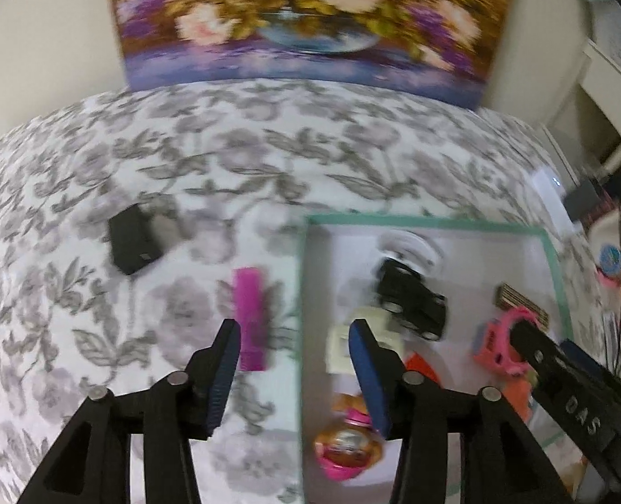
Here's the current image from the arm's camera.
1. Check the photo: how much farther is point [170, 51] than point [208, 396]?
~22 centimeters
2. I'd like the distance from the camera to point [89, 270].
~21 centimeters
3. Next, the distance between point [61, 210] and point [183, 270].
~21 centimeters
4. Report the depth value at point [403, 166].
~29 centimeters
5. Is point [385, 206] further away from the camera than point [183, 270]?
yes
